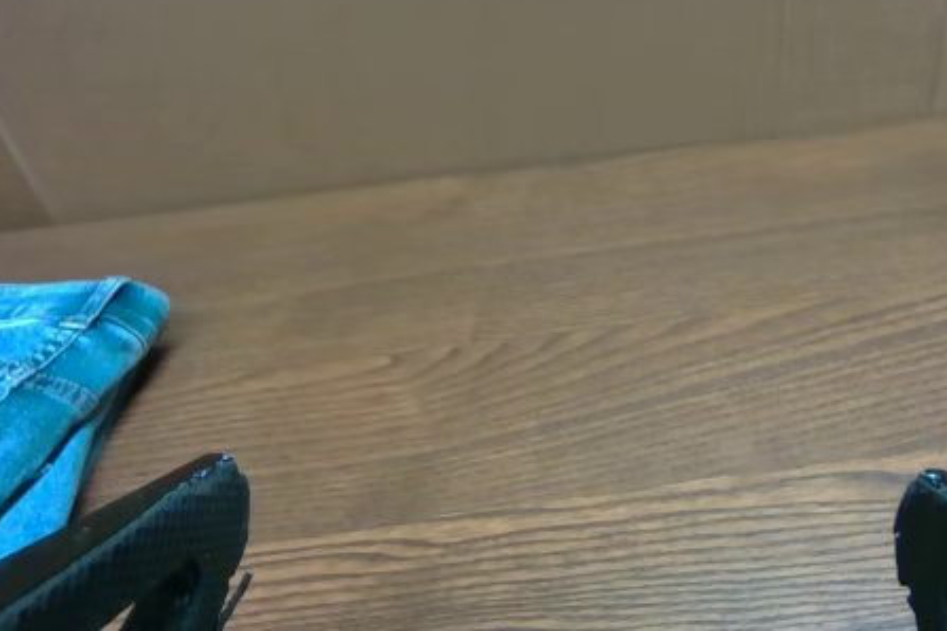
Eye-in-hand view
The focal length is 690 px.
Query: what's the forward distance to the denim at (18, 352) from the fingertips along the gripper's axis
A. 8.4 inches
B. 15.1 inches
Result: A
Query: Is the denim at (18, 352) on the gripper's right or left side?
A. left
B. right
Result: A
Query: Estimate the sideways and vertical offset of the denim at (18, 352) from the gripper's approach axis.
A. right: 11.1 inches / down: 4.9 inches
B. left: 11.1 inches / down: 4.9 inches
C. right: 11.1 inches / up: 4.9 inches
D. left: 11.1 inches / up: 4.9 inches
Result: B
